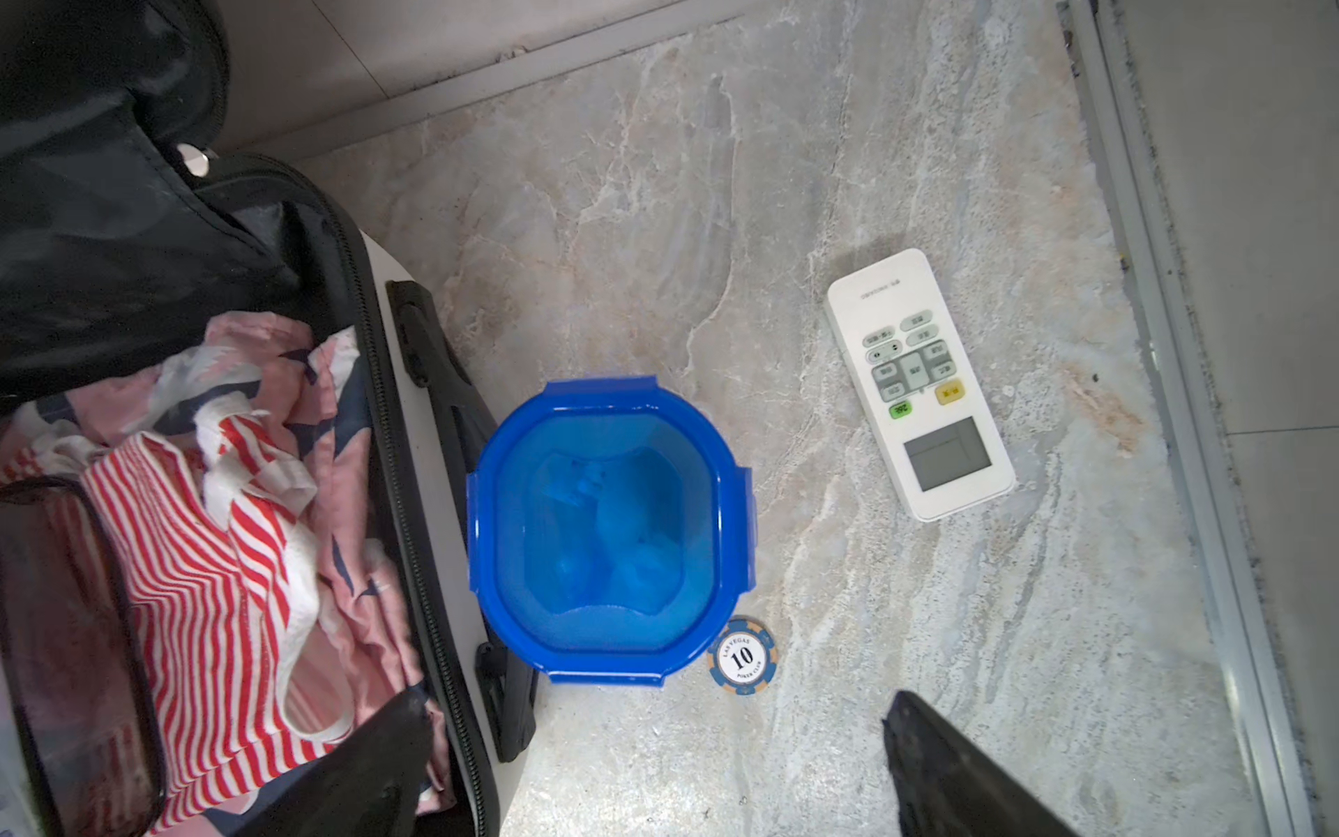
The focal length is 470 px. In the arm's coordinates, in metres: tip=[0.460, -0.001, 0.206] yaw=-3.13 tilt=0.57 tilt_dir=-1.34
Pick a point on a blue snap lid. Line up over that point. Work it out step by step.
Blue snap lid: at (607, 570)
Where the gripper would land: (660, 648)
Offset right in the image ≈ -0.018 m
Offset up in the image ≈ 0.018 m
Image right, in the arm's axes = (cos(yaw), sin(yaw)) = (cos(-3.13), sin(-3.13)) = (-1.000, -0.012)
Image up, in the arm's axes = (-sin(yaw), cos(yaw)) = (0.012, -1.000)
Move = offset right × image right + offset up × image up = -0.018 × (-1.000, -0.012) + 0.018 × (0.012, -1.000) = (0.018, -0.018) m
Target = tip + move = (0.460, -0.001) + (0.018, -0.018) = (0.478, -0.019) m
Distance to move = √(0.018² + (-0.018)²) = 0.025 m
Lined up to begin with (within 0.02 m)? 0.025 ≥ 0.02, so no
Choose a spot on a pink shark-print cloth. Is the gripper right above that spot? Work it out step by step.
Pink shark-print cloth: at (253, 358)
Where the gripper would land: (660, 648)
Offset right in the image ≈ -0.202 m
Offset up in the image ≈ 0.102 m
Image right, in the arm's axes = (cos(yaw), sin(yaw)) = (cos(-3.13), sin(-3.13)) = (-1.000, -0.012)
Image up, in the arm's axes = (-sin(yaw), cos(yaw)) = (0.012, -1.000)
Move = offset right × image right + offset up × image up = -0.202 × (-1.000, -0.012) + 0.102 × (0.012, -1.000) = (0.203, -0.100) m
Target = tip + move = (0.460, -0.001) + (0.203, -0.100) = (0.663, -0.101) m
Distance to move = √(0.203² + (-0.100)²) = 0.226 m
Lined up (within 0.02 m)? 0.226 ≥ 0.02, so no
